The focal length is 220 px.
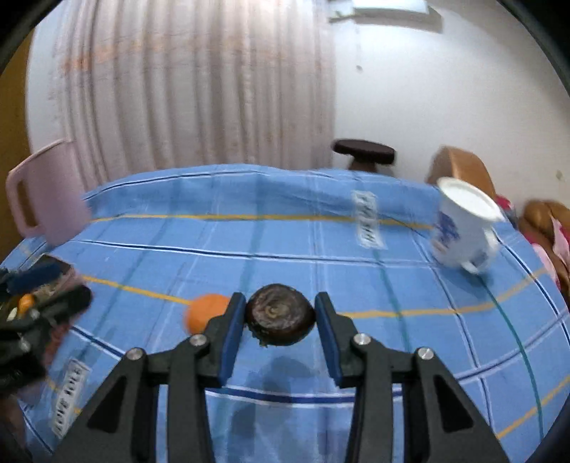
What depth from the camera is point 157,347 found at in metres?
0.157

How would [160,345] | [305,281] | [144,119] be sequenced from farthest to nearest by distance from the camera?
[144,119] → [305,281] → [160,345]

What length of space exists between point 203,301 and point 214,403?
8.3 centimetres

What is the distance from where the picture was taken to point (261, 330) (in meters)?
0.105

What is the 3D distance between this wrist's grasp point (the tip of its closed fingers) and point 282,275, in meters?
0.103

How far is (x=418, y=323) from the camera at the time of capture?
16.8 cm

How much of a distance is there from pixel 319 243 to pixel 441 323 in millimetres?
177

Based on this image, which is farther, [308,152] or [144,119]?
[308,152]

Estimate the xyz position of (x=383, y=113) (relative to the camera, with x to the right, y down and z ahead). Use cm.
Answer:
(112.6, -140.0, 182.7)

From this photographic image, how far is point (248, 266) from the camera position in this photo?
245 millimetres

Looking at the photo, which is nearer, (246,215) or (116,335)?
(116,335)

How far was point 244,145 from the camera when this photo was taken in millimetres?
1357

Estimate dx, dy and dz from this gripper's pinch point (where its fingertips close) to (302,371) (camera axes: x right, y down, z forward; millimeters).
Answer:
(17, 60, 15)

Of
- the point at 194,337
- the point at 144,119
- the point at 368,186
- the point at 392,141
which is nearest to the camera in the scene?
the point at 194,337

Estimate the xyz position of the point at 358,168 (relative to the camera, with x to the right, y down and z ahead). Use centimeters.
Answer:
(73.8, -69.2, 183.6)

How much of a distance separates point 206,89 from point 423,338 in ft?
4.673

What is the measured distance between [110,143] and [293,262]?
106.1 cm

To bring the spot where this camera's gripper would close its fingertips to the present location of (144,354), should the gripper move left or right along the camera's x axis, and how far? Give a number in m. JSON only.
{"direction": "left", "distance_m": 0.051}

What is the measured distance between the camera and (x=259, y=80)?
4.051 feet

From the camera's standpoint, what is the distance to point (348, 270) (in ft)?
0.769

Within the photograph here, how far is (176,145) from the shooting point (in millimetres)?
1082

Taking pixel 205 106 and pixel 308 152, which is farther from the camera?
pixel 308 152

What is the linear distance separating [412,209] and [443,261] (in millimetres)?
98

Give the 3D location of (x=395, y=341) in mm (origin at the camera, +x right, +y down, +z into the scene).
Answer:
(101, 84, 156)

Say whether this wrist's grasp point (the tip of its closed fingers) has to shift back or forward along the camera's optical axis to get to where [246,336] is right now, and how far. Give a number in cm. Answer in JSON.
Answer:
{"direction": "forward", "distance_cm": 4.4}

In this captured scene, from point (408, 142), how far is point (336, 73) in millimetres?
1096

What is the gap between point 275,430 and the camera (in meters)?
0.108
